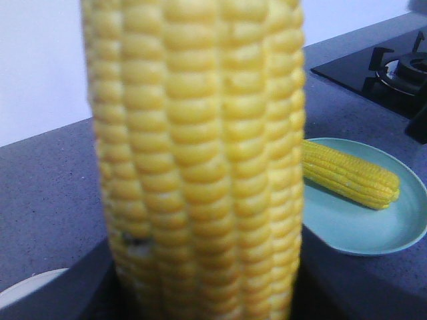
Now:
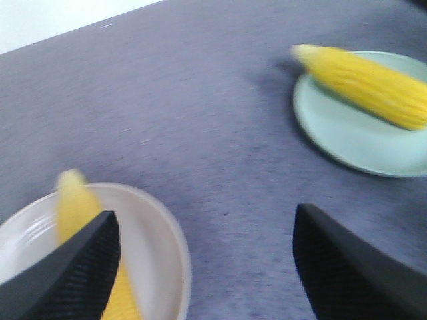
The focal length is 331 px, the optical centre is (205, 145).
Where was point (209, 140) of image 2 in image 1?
hidden
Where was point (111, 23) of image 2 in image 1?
hidden
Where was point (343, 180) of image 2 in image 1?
hidden
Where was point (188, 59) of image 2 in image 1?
hidden
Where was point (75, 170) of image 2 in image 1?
hidden
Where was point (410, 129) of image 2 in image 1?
[376, 208]
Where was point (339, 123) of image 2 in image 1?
[310, 204]
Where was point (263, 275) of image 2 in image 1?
out of view
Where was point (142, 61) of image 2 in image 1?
hidden
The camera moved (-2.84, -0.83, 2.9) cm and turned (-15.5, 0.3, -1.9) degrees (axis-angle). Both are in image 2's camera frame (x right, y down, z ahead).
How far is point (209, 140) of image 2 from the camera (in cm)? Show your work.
In image 1: hidden, so can't triangulate
Depth by eye ~ 36.9 cm
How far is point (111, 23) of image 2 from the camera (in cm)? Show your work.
In image 1: hidden, so can't triangulate
Depth by eye ~ 52.9 cm
